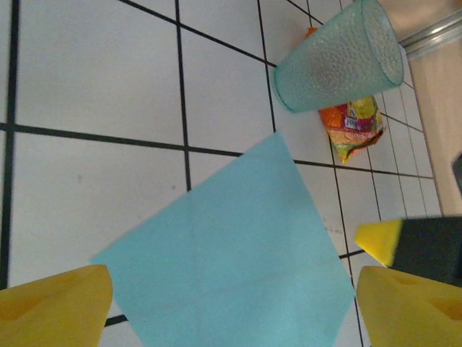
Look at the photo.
Query: Suppose the pale blue cup gets flicked horizontally so it crosses the whole picture before leaving. Does it go left or right?
Result: left
Query: Sorting detections by x ascending, would the pale blue cup come after or before an object sitting exactly at the image centre?
Result: after
